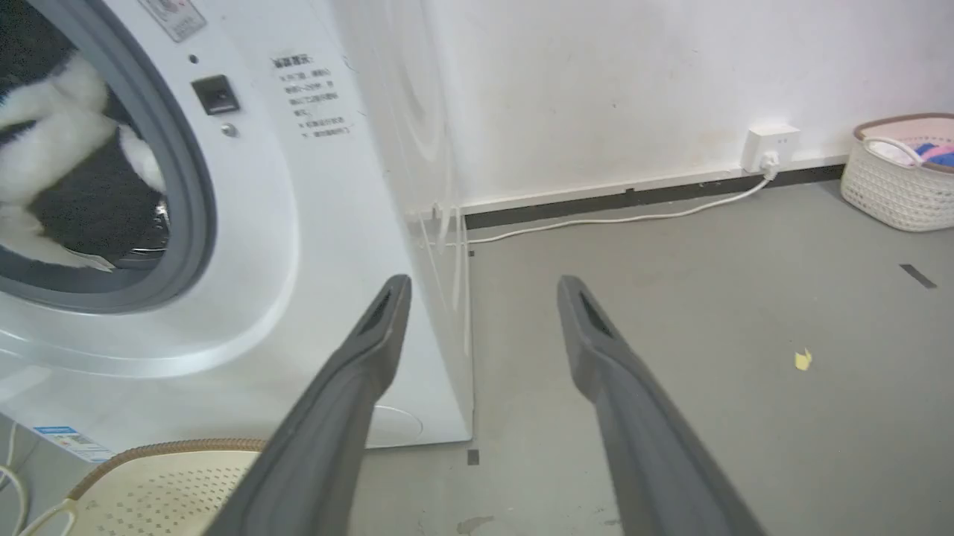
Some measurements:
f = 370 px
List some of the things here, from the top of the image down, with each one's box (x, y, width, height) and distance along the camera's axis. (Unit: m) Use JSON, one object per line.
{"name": "white washing machine", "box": [0, 0, 473, 460], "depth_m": 0.227}
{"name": "white power outlet", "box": [741, 124, 59, 49], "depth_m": 0.750}
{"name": "white power cord", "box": [468, 151, 312, 93], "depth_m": 0.770}
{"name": "beige plastic laundry basket", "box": [22, 439, 243, 97], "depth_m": 0.445}

